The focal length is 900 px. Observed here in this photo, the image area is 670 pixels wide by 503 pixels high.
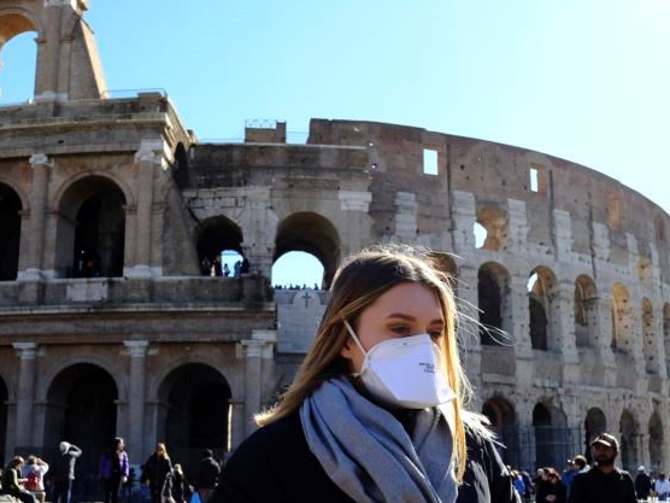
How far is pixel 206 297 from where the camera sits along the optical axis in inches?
804

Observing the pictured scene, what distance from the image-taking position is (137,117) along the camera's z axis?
69.8ft

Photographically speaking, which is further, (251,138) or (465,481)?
(251,138)

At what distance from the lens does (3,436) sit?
74.1ft

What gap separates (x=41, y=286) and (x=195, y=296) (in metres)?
3.74

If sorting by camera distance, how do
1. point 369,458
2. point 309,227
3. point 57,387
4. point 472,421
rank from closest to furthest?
1. point 369,458
2. point 472,421
3. point 57,387
4. point 309,227

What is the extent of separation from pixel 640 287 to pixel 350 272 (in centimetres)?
3270

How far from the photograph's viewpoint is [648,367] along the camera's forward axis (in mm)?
33557

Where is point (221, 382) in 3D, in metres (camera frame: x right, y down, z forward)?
(-2.89, 3.33, 22.78)

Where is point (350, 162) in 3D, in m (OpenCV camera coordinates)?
(0.39, -2.36, 23.87)

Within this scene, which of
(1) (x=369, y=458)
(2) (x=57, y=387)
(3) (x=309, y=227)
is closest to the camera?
(1) (x=369, y=458)

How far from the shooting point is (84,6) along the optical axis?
2321 cm

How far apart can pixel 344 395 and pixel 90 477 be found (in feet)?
66.0

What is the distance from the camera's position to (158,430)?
65.8 ft

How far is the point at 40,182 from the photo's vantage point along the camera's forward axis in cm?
2144

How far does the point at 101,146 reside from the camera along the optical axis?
21.3 meters

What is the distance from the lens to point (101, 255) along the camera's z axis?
23201mm

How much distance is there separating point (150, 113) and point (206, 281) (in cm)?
434

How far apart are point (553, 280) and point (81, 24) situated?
16.6m

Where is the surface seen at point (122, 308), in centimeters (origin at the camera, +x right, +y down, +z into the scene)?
(-480, 128, 2016)

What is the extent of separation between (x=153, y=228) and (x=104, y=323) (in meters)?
2.48

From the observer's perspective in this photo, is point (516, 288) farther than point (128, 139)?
Yes

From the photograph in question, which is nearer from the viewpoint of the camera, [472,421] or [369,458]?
[369,458]
